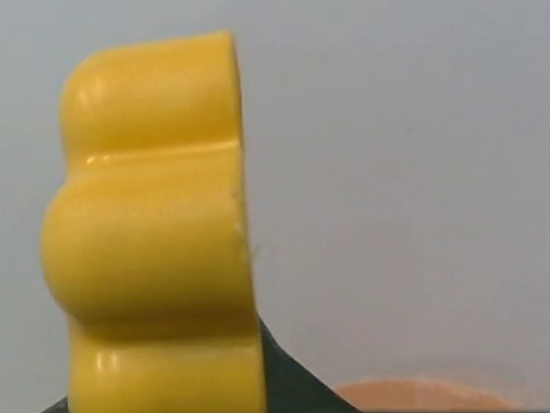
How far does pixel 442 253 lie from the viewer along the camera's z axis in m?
0.462

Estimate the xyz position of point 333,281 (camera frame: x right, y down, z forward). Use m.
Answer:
(0.046, 0.060, 0.490)

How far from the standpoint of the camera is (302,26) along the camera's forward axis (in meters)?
0.413

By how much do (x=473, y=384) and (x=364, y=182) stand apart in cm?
20.0

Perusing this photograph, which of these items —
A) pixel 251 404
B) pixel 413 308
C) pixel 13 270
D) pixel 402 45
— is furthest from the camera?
pixel 13 270

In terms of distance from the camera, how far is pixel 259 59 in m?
0.427

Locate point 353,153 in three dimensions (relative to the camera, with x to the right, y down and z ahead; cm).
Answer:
(5.6, -3.8, 44.2)

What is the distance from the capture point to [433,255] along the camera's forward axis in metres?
0.464

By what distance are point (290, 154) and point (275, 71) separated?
0.062 m

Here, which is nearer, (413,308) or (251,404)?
(251,404)

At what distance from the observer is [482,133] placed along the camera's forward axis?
0.420m

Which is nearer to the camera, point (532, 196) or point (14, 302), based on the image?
point (532, 196)

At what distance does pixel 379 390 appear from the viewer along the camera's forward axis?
1.371 feet

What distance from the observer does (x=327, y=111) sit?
1.423ft

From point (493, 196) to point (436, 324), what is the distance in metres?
0.116

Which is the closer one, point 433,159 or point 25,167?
point 433,159

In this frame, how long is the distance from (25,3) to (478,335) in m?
0.433

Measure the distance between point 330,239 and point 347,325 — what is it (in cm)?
8.1

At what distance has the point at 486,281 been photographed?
46.5cm

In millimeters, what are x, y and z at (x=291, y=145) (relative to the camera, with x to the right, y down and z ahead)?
(12, -44, 449)

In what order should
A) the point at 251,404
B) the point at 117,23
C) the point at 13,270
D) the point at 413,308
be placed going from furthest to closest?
the point at 13,270, the point at 413,308, the point at 117,23, the point at 251,404

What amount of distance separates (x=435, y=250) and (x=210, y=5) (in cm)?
24.2

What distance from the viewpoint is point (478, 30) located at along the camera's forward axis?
1.293ft
